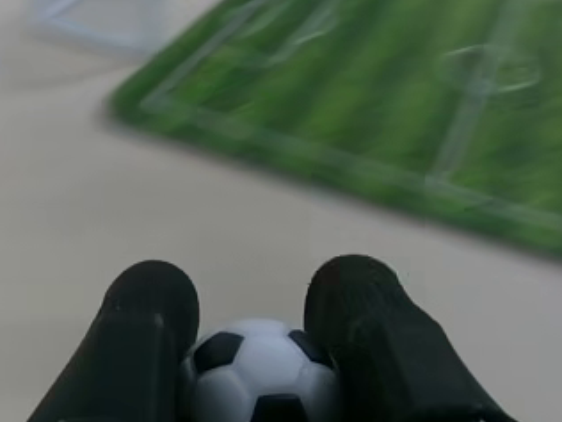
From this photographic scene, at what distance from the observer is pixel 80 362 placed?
6.8cm

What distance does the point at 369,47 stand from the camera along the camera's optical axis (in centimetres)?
29.8

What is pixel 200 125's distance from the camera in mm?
246

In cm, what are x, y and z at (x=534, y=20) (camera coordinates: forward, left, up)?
(32.3, -10.9, 8.2)

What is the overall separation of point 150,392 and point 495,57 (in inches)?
10.26

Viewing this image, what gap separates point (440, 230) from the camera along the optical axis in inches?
8.21

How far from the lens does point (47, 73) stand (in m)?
0.270

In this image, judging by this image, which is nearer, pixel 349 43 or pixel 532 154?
pixel 532 154

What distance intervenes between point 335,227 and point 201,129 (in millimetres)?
66

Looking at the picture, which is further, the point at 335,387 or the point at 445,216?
the point at 445,216

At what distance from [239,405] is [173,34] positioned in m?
0.246

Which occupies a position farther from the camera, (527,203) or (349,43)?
(349,43)

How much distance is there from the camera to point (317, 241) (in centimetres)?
20.3

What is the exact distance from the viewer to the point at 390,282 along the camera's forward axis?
87 mm

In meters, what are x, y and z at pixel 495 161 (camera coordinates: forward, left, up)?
(0.237, -0.068, 0.016)

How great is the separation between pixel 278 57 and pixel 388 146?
0.071 meters

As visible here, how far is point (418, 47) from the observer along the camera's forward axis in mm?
299

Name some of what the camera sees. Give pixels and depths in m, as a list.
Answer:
- soccer ball (258, 410): 0.076 m
